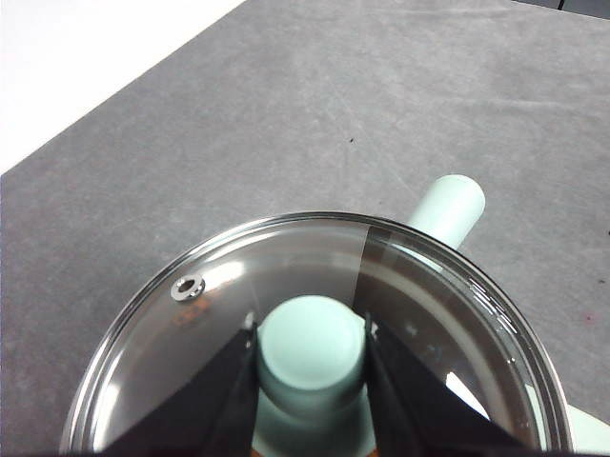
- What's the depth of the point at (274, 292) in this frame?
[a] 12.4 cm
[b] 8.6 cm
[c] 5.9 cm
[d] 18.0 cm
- d
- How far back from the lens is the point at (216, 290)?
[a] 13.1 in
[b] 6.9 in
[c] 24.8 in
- b
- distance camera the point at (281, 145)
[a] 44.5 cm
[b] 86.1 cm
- a
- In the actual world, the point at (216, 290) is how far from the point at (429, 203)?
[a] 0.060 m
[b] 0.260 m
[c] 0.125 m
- c
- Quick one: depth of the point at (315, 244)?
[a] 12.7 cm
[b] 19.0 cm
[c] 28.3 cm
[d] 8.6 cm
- b
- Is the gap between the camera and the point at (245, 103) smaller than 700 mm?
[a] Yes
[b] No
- a
